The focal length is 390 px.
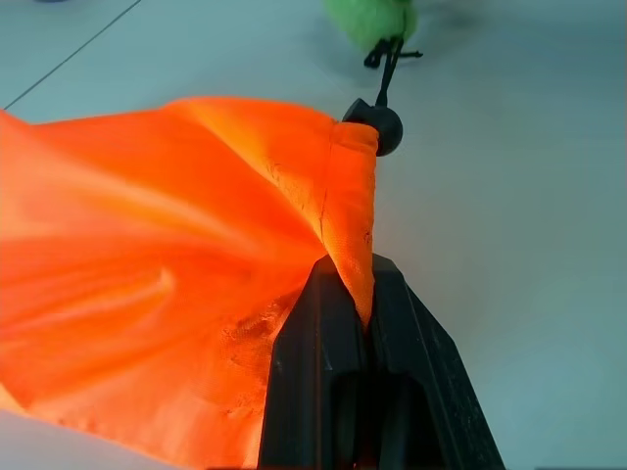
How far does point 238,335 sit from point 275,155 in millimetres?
55

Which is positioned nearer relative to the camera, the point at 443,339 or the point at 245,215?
the point at 443,339

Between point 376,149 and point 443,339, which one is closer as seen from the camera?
point 443,339

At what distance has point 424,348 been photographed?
6.4cm

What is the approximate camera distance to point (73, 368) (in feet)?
0.43

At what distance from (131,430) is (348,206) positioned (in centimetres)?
10.5

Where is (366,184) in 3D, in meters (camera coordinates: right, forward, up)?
(0.012, 0.089, 0.012)

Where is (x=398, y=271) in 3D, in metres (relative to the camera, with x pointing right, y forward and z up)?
(0.016, 0.075, -0.007)

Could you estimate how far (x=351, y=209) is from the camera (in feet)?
0.27

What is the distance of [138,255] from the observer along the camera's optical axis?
13.6 cm

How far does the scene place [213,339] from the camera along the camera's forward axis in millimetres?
120

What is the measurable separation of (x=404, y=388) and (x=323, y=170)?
51 mm

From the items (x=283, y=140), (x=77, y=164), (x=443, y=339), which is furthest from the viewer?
(x=77, y=164)

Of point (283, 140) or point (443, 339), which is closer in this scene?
point (443, 339)

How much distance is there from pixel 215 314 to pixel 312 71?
6.45 inches

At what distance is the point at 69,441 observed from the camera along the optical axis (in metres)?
0.14

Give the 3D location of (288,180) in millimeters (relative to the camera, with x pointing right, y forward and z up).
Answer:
(-6, 95, 13)

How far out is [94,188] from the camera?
139 millimetres

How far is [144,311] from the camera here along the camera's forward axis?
131 millimetres

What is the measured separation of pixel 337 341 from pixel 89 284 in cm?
11.5

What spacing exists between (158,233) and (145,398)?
0.178 feet

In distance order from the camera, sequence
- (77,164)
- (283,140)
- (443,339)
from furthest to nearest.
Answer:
1. (77,164)
2. (283,140)
3. (443,339)

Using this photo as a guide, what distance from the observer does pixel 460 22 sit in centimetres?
23.4
